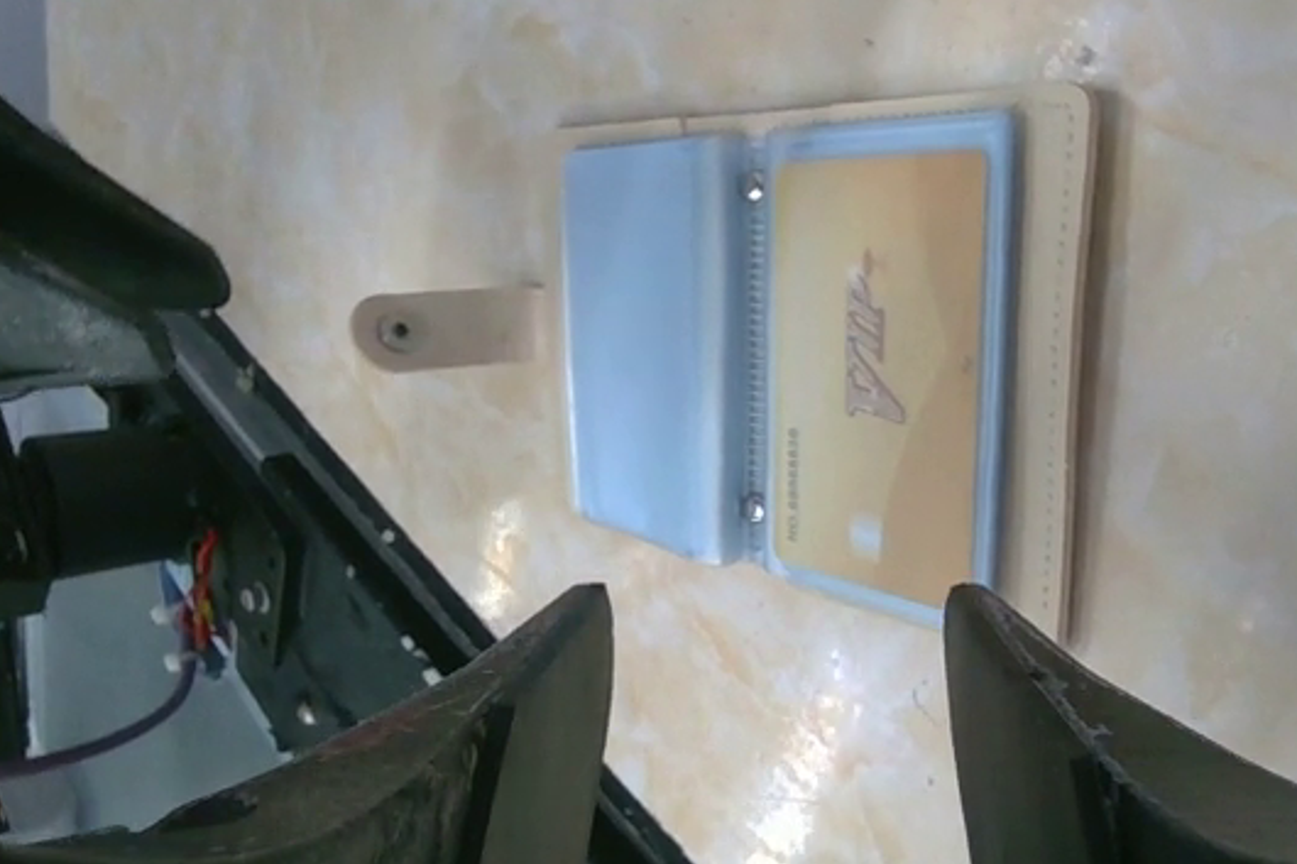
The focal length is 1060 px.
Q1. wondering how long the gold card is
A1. approximately 8.5 cm

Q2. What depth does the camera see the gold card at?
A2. approximately 20.4 cm

